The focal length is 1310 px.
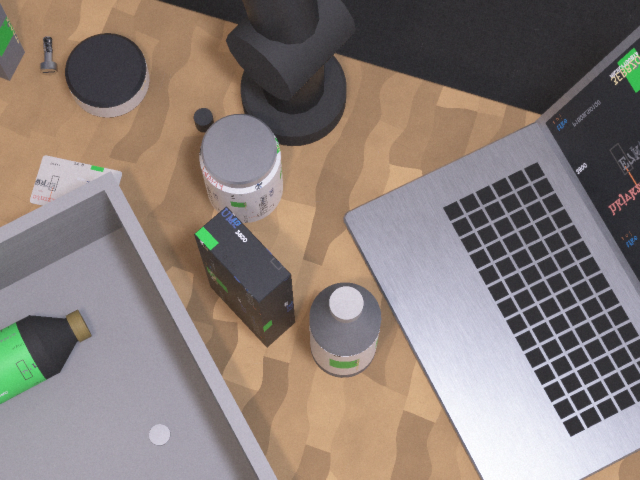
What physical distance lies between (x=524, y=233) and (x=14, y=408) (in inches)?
21.26

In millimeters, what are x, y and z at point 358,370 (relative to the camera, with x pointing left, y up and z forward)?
(-38, -128, 1287)

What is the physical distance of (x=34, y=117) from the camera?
1.387 metres

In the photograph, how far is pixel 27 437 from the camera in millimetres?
1286

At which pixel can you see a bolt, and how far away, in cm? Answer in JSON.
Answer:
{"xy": [48, 58], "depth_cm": 139.2}

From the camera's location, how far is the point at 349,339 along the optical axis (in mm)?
1179

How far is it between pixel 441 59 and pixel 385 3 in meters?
0.131

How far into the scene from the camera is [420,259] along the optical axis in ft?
4.360

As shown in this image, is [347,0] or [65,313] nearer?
[65,313]

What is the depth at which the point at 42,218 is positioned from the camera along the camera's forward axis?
122.9 centimetres

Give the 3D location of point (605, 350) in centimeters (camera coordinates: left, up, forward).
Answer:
(-28.3, -11.0, 130.1)

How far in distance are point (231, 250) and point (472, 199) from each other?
309mm

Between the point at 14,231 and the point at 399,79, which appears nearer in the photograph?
the point at 14,231

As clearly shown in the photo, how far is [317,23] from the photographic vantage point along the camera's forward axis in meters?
1.211

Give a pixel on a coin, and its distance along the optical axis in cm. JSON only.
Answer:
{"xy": [159, 434], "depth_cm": 128.4}

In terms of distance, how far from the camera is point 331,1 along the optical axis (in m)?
1.216

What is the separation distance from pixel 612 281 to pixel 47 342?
22.14 inches

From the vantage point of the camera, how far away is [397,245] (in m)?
1.333

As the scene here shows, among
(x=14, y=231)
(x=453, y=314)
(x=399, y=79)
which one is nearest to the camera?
(x=14, y=231)
